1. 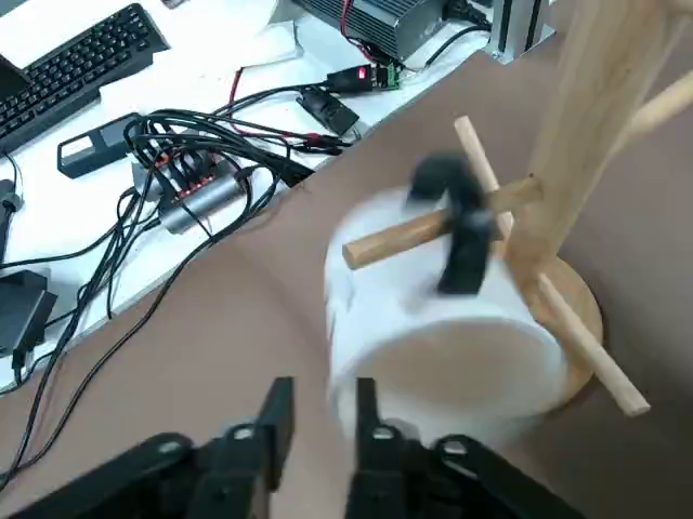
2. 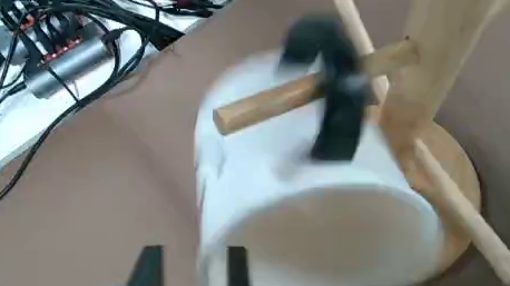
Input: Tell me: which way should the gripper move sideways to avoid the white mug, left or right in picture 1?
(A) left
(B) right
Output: (A) left
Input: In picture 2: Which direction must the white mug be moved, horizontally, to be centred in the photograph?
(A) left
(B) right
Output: (A) left
